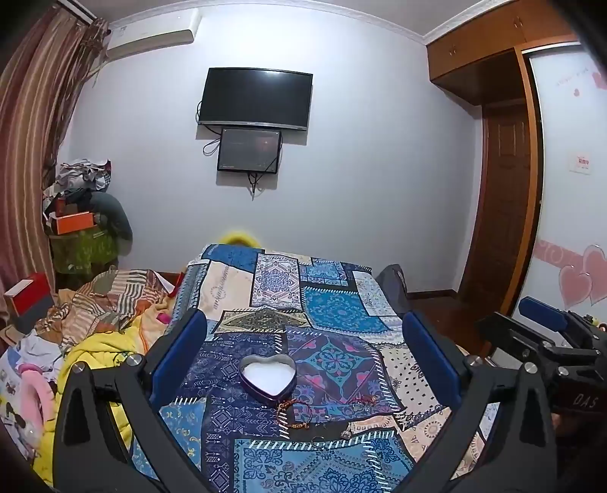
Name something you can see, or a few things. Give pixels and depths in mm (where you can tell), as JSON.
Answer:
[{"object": "patchwork bed cover", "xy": [334, 303], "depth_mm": 788}, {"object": "orange box", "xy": [74, 222]}, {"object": "open heart-shaped tin", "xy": [268, 376], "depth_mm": 348}, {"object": "red-brown bracelet", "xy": [292, 415]}, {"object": "beaded bracelet", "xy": [362, 402]}]

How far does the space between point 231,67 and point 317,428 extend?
182.6cm

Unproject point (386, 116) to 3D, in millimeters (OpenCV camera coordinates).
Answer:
(625, -985, 1519)

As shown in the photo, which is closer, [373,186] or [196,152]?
[196,152]

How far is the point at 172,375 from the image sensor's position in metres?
0.070

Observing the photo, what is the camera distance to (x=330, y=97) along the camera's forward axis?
142.4 centimetres

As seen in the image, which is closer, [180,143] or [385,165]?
[180,143]

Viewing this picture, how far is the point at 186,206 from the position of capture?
1462mm

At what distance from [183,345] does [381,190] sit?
1.768 m

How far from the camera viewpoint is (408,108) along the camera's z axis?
5.008ft

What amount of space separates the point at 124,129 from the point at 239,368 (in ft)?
6.097

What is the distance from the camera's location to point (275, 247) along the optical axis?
1657 millimetres

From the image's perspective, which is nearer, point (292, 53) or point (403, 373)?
point (403, 373)

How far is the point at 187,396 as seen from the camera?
29.2 cm

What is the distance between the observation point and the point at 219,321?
558 millimetres

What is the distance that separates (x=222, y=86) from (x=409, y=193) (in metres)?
1.618

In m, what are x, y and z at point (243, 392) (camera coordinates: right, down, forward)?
(-0.102, 0.247, 0.323)

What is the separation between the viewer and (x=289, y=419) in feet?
0.923
